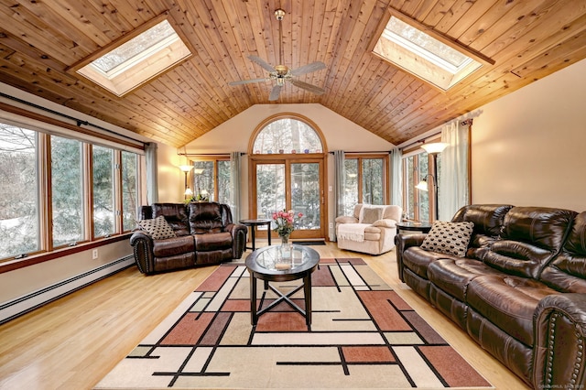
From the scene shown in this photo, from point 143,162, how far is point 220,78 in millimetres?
2237

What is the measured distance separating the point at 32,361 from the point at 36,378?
26cm

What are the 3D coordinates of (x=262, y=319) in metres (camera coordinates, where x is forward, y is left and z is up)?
(2.29, 0.29, -1.16)

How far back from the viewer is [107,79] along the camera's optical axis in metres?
3.12

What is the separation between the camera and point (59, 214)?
3041mm

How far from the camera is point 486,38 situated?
231 centimetres

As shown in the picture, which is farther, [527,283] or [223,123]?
[223,123]

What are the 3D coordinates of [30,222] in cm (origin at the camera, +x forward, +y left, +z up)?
(270, 288, -30)

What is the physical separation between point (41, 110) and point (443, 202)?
17.9 ft

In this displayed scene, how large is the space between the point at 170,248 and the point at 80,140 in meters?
1.89

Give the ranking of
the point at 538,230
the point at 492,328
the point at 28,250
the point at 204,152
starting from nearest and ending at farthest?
the point at 492,328 < the point at 538,230 < the point at 28,250 < the point at 204,152

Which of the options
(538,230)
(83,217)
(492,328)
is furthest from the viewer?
(83,217)

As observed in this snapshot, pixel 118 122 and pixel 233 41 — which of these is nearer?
pixel 233 41

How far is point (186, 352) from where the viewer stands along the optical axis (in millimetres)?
1834

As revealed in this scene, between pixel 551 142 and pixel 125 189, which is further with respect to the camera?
pixel 125 189

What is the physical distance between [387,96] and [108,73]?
404 cm

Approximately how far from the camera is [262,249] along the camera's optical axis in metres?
2.95

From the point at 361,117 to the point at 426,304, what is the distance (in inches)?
159

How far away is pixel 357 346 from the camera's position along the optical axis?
73.9 inches

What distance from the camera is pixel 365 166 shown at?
6.06 meters

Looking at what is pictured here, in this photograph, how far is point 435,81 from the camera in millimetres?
3270

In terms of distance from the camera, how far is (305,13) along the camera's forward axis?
2842mm

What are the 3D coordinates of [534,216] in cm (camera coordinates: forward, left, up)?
(215, -211, -19)
